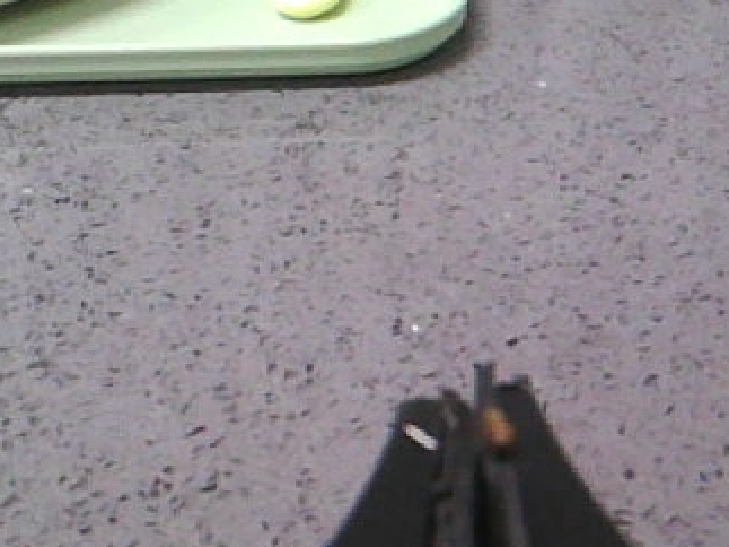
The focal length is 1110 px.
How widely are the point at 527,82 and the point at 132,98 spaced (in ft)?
0.36

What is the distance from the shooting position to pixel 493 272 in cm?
23.7

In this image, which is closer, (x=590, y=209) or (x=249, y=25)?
(x=590, y=209)

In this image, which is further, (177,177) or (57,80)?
(57,80)

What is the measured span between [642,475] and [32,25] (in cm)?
24.7

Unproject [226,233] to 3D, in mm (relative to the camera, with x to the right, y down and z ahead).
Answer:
(-31, -9, 256)

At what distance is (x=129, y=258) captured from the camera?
25.1 cm

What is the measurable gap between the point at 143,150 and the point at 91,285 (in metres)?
0.06

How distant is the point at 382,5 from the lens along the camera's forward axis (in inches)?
13.59

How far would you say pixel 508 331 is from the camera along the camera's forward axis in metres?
0.22

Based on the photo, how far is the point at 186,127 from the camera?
0.973 ft

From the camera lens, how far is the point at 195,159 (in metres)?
0.28

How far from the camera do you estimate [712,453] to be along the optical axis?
0.628 feet

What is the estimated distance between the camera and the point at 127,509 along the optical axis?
194 millimetres

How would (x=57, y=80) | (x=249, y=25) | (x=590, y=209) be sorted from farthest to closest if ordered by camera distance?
(x=249, y=25)
(x=57, y=80)
(x=590, y=209)

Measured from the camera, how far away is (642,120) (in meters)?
0.28

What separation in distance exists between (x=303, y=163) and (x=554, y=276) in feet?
0.25

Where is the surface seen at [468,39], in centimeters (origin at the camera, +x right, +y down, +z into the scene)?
(3.1, -7.0, 32.7)

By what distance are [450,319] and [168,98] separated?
12.6 cm

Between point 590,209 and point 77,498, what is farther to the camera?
point 590,209

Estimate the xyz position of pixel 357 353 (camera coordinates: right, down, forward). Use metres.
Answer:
(-0.001, 0.015, 0.219)

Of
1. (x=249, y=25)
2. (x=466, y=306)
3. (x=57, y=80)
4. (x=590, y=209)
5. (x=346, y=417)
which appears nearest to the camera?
(x=346, y=417)

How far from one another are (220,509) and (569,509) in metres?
0.11
